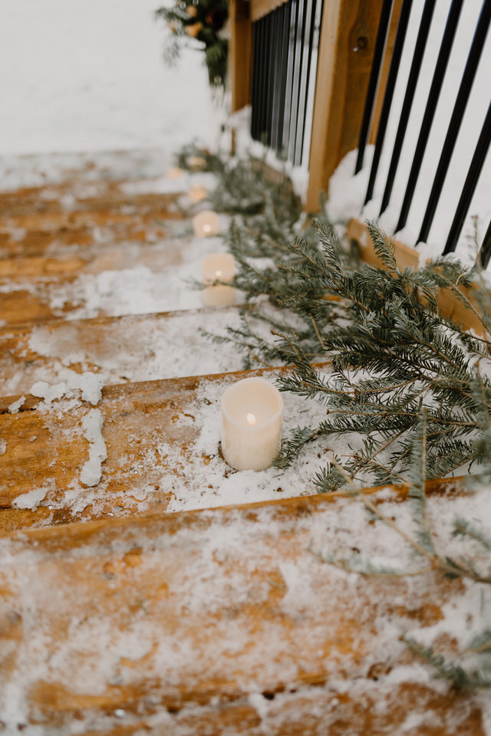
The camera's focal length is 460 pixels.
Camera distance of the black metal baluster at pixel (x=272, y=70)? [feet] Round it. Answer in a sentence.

The black metal baluster at pixel (x=272, y=70) has a depth from the camera of 7 feet.

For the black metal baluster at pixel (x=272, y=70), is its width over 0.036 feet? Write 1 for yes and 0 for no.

1

